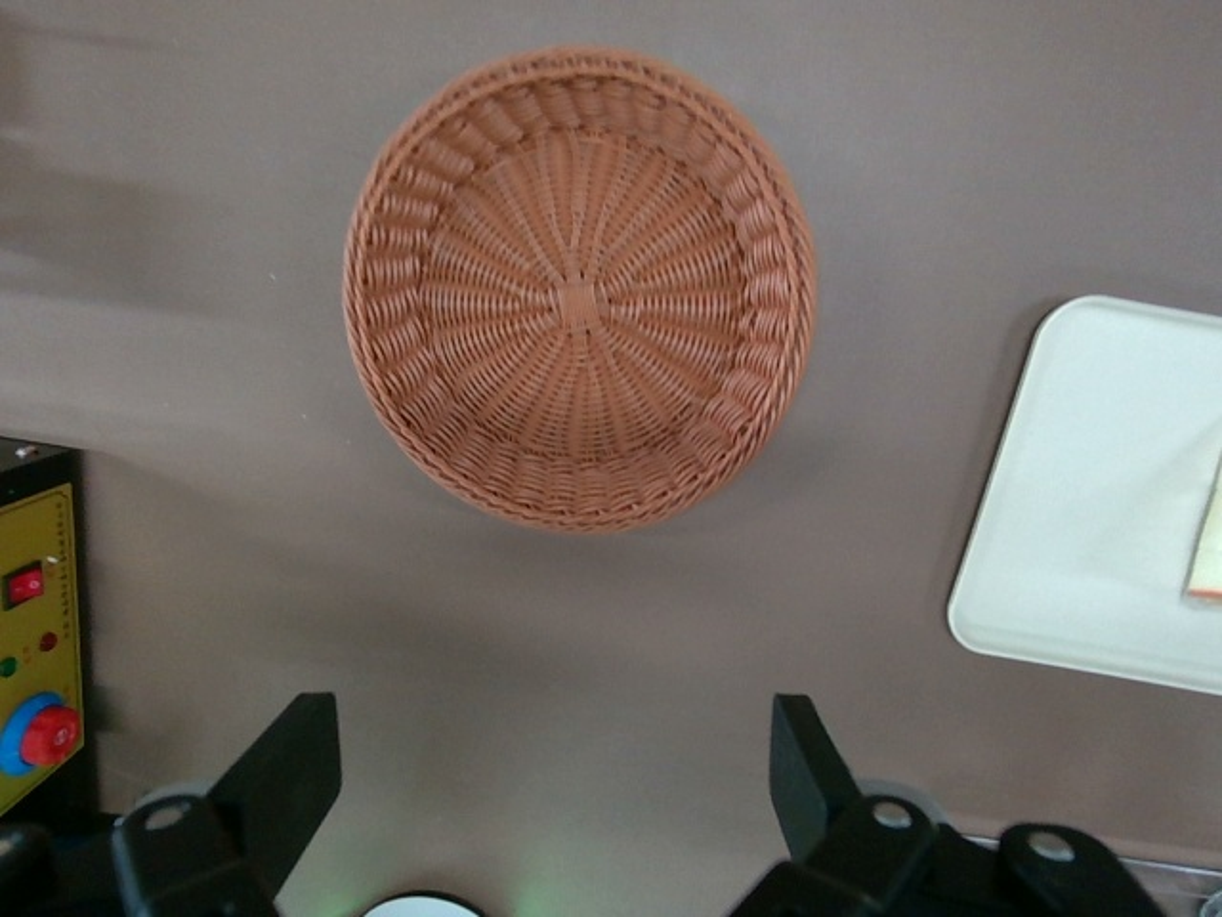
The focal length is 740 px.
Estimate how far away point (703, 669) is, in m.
0.58
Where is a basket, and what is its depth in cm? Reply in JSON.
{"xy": [579, 272], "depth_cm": 49.5}
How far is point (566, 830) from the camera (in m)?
0.63
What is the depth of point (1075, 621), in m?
0.56
